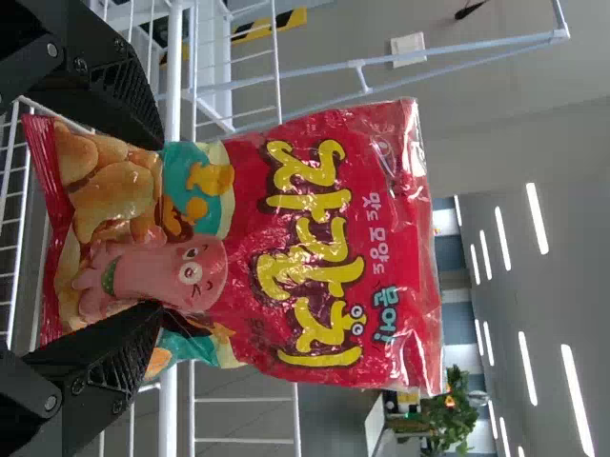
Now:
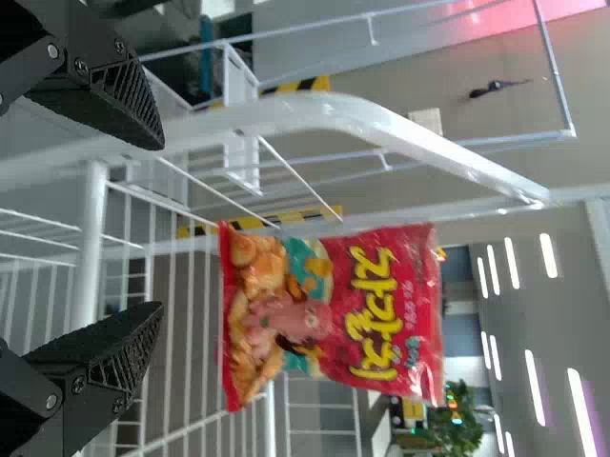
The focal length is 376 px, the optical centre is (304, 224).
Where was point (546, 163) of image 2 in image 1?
[538, 81]
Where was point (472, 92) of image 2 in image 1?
[458, 13]
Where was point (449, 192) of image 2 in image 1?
[434, 118]
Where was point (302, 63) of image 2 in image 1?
out of view
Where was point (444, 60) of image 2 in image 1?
out of view
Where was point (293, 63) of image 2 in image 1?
out of view
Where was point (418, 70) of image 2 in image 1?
out of view
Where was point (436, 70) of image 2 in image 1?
out of view
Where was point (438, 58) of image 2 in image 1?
out of view
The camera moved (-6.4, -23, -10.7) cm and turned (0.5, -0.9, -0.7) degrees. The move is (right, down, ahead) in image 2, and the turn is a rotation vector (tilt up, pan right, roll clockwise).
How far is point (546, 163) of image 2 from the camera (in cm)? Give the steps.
In image 1: (538, 81)
Lens distortion: small
Without the rotation = (538, 81) rotated by (-0.5, 0.9, 0.7) degrees = (547, 86)
Shift in y = 86 - 163 = -77 px
Pixels from centre = 86 - 224 = -138 px
Depth = (focal length · move down - pixels from centre · move ahead) / shift = (376 · (-23) - (-138) · (-10.7)) / (-77) = (-8648 - 1476.6) / (-77) = -10124.6 / (-77) = 131.5 cm
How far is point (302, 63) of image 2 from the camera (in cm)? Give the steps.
In image 1: out of view, so can't triangulate
Estimated depth ≈ 176.6 cm
